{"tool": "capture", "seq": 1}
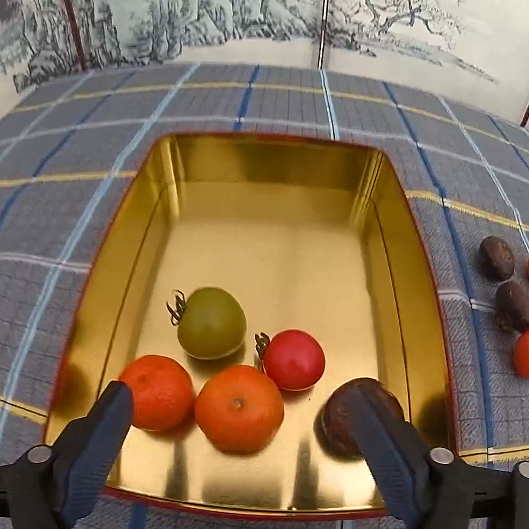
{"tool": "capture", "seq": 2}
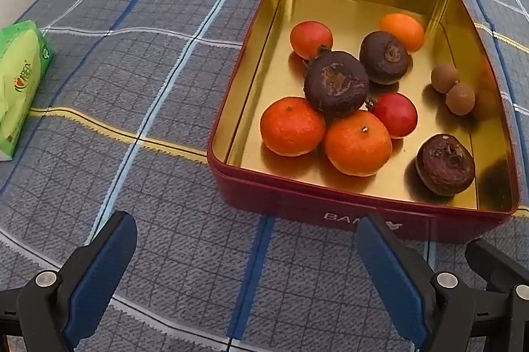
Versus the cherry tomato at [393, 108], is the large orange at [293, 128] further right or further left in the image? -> Left.
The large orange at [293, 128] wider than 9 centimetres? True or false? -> False.
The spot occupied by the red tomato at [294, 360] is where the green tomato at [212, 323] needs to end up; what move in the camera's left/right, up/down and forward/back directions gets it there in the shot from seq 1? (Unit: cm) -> 4.0 centimetres to the right, 1.8 centimetres down and 0.6 centimetres back.
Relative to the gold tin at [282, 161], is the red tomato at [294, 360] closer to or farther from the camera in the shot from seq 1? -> Closer.
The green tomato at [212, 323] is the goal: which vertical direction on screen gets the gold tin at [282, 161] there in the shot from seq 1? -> Down.
